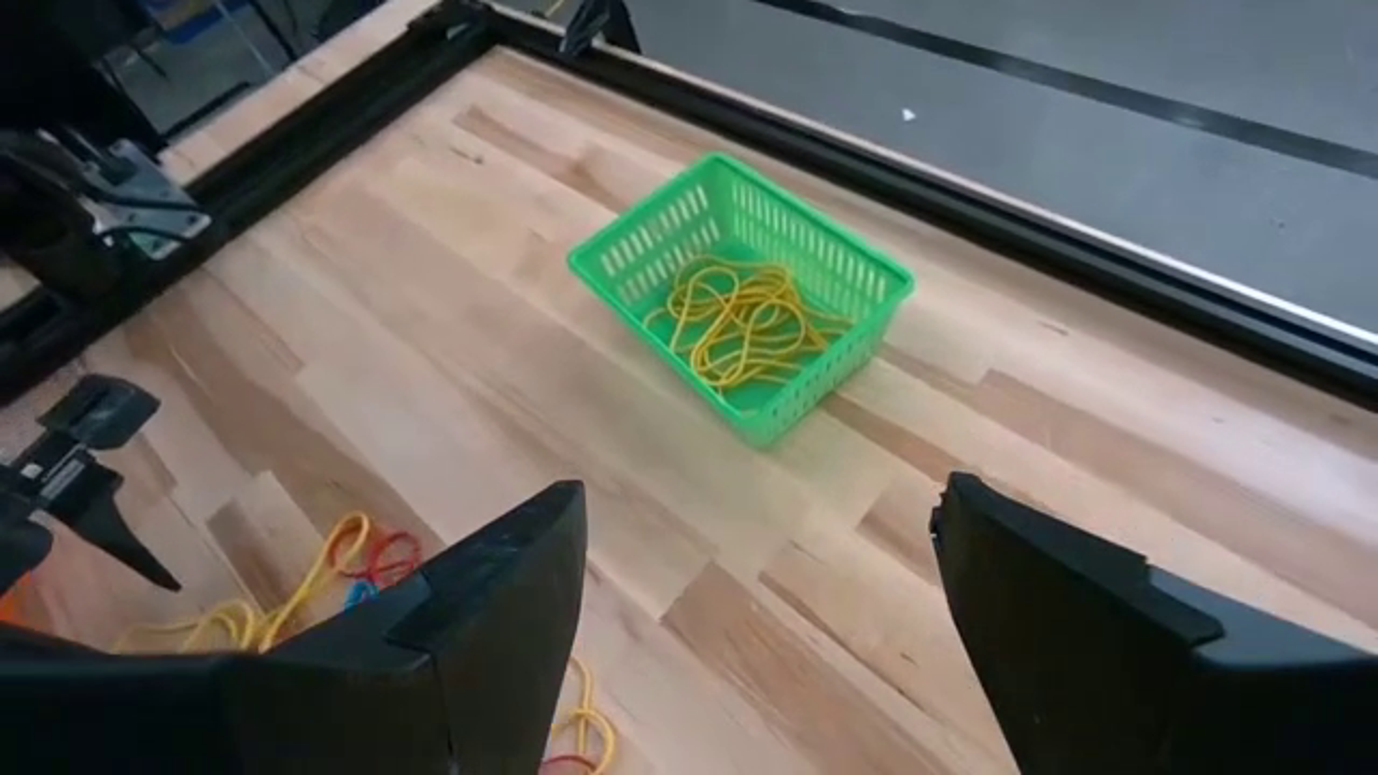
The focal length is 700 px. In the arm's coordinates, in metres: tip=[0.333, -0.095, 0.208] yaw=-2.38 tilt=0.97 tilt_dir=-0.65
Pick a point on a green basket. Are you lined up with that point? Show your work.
Green basket: pixel (741, 291)
Spot straight below the gripper: (842, 726)
Error right in the picture ≈ -0.033 m
Error up in the picture ≈ 0.226 m
Picture right, in the arm's axes = (cos(yaw), sin(yaw)) = (cos(-2.38), sin(-2.38)) = (-0.724, -0.690)
Picture up, in the arm's axes = (-sin(yaw), cos(yaw)) = (0.690, -0.724)
Move = error right · picture right + error up · picture up = -0.033 · (-0.724, -0.690) + 0.226 · (0.690, -0.724) = (0.180, -0.141) m
Goal = tip + move = (0.333, -0.095) + (0.180, -0.141) = (0.513, -0.236) m
Distance to move = √(0.180² + (-0.141)²) = 0.229 m
Lined up (within 0.02 m)? 0.229 ≥ 0.02, so no
